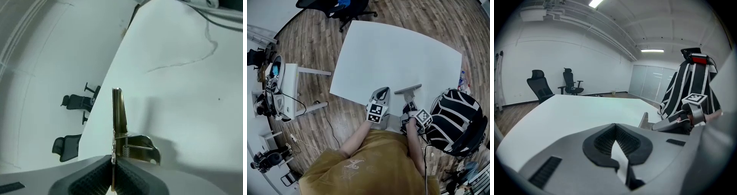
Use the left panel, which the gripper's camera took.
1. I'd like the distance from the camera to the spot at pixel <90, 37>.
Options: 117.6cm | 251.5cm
251.5cm
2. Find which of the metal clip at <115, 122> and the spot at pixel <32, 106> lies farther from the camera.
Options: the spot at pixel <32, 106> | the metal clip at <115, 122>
the spot at pixel <32, 106>
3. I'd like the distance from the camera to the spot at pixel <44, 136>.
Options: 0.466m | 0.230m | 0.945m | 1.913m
1.913m
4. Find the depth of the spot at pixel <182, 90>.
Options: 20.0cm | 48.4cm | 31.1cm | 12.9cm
12.9cm
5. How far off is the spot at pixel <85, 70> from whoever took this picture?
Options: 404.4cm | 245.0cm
245.0cm
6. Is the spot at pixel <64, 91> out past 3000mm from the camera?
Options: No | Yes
No
